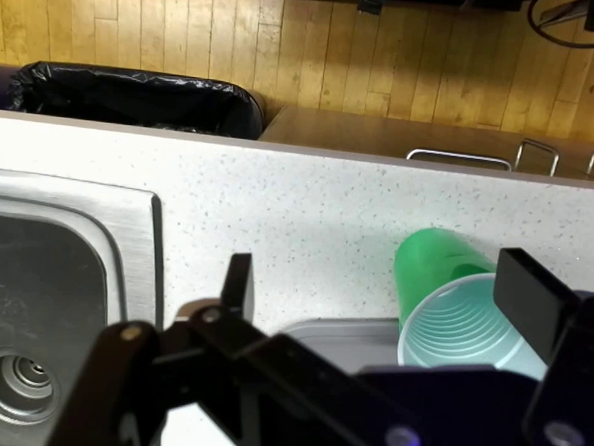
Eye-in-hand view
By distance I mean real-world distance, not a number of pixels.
| the point at (x=223, y=61) / the point at (x=306, y=28) distance | 22.5 cm |
| the point at (x=186, y=215) / the point at (x=309, y=204) distance | 9.7 cm |
| the point at (x=116, y=253) / the point at (x=392, y=254) distance | 22.3 cm |
